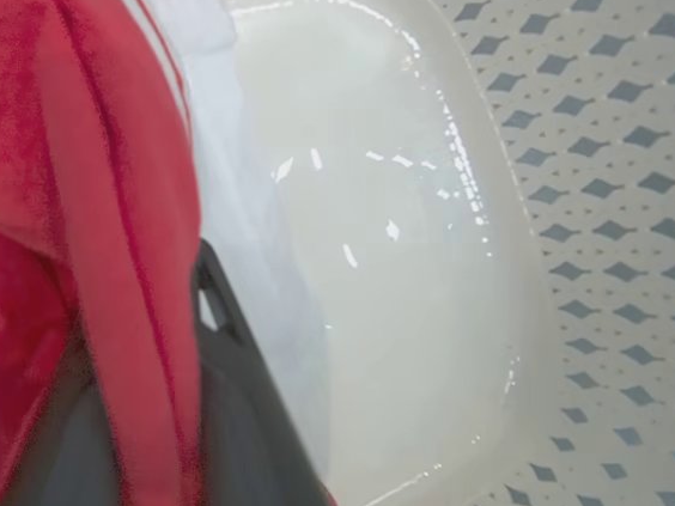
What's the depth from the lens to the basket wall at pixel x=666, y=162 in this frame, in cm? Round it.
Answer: 15cm
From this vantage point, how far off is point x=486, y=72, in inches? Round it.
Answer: 7in
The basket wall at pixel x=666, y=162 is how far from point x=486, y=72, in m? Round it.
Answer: 0.05m
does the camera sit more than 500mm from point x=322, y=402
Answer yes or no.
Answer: No
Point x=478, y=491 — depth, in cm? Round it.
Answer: 20cm
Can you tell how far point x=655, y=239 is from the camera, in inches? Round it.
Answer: 6in
